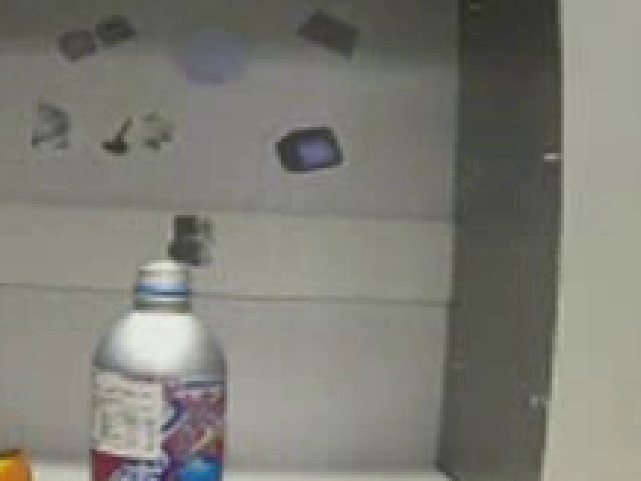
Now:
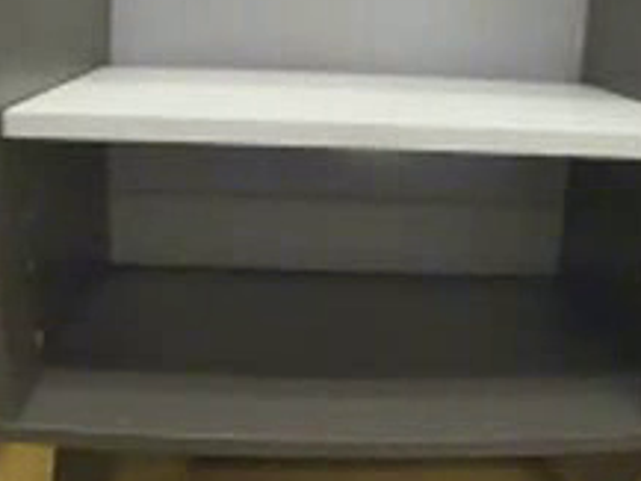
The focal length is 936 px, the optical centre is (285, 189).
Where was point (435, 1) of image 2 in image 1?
[281, 400]
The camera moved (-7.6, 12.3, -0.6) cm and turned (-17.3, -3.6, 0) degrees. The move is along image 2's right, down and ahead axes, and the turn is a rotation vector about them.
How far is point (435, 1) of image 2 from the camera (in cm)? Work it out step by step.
Same point in image 1: (281, 400)
Lens distortion: too large to triangulate
Depth by eye ≈ 70.2 cm
